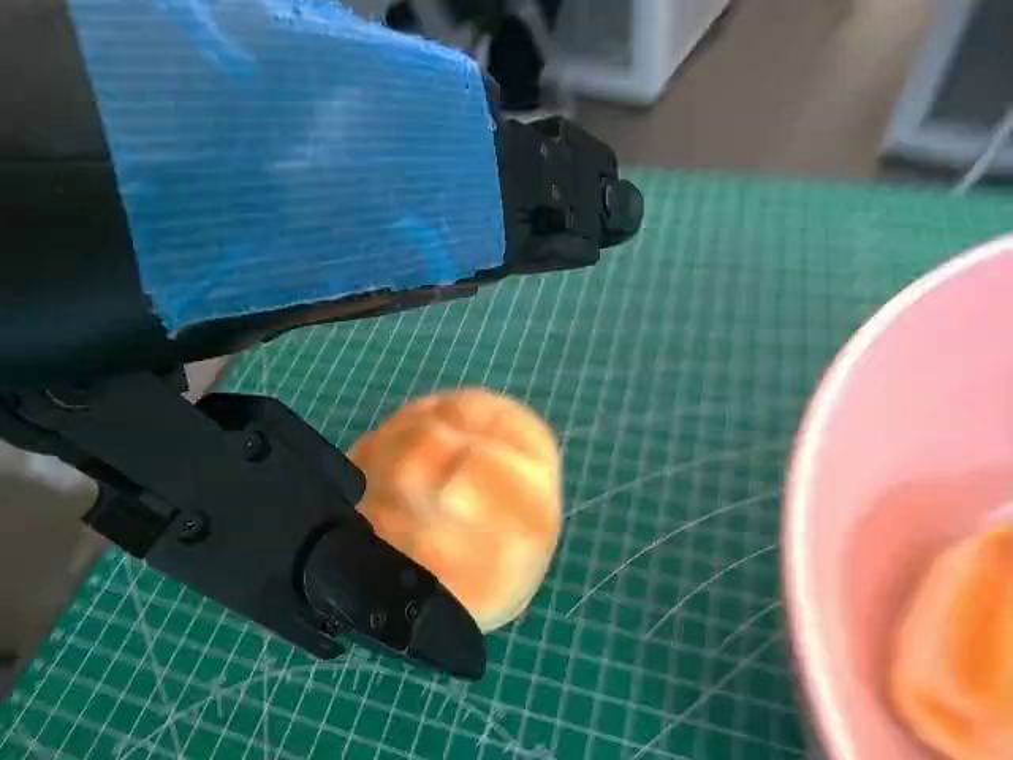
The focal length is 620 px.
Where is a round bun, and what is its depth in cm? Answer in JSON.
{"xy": [462, 467], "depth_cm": 17.5}
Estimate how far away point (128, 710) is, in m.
0.194
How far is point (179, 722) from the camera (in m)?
0.190
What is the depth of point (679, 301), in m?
0.268
